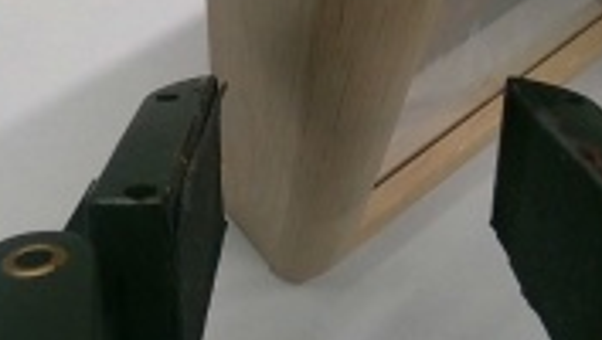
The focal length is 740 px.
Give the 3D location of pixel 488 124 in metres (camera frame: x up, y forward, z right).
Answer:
(0.011, 0.169, 0.043)

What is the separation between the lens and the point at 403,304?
16.4 cm

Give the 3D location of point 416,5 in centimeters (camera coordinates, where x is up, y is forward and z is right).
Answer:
(1.7, 7.5, 1.2)

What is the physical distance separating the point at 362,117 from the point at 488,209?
0.303 ft

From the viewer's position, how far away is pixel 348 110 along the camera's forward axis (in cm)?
9.1

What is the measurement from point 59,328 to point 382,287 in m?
0.113

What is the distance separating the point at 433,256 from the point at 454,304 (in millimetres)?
11

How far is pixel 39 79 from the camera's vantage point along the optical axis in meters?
0.181

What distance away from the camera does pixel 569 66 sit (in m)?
0.184

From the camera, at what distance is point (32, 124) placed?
17.5cm

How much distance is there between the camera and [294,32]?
3.33 inches

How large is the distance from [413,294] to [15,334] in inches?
4.64

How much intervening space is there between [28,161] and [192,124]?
0.318 ft

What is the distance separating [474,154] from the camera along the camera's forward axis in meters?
0.179

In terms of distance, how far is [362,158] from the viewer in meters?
0.103

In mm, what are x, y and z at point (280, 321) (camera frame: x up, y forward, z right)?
(-32, 160, -4)

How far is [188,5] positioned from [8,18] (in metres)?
0.047

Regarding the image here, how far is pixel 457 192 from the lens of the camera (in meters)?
0.178
